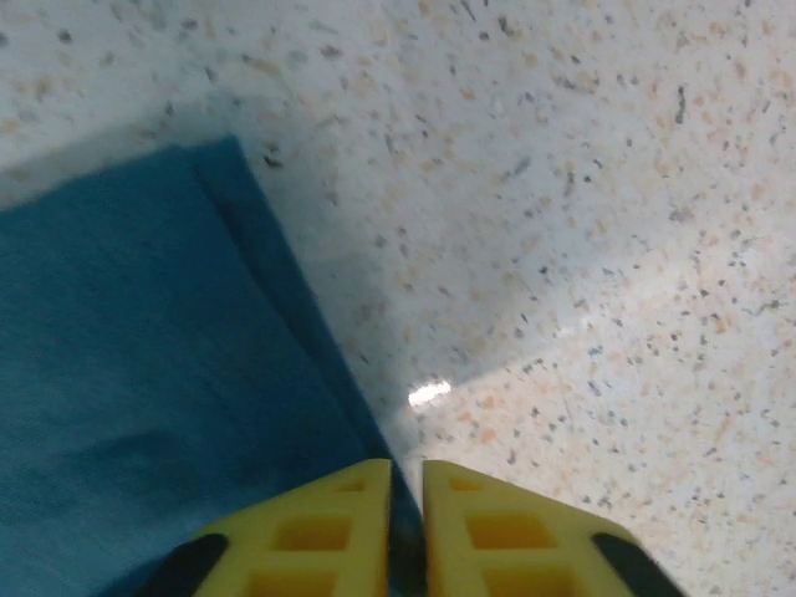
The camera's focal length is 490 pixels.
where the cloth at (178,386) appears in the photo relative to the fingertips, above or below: above
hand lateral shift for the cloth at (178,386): left by 4cm
